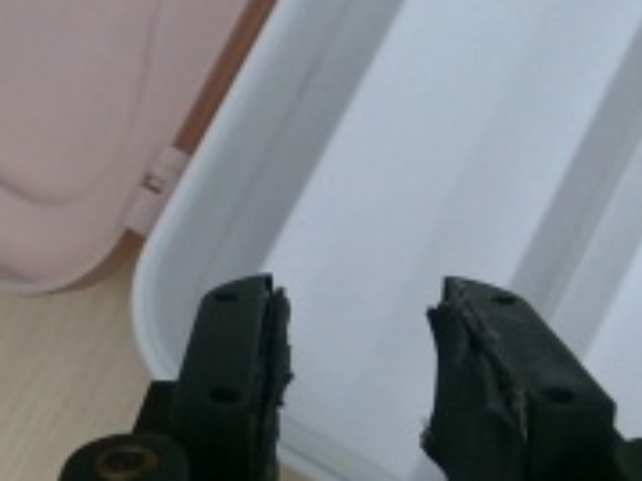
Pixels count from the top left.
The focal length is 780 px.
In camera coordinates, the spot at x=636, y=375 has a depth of 17 cm.
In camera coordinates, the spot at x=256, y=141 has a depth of 18 cm.
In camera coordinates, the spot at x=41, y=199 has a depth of 21 cm.
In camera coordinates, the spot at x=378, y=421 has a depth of 17 cm.
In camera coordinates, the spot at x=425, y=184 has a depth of 18 cm.
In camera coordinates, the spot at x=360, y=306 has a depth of 18 cm.
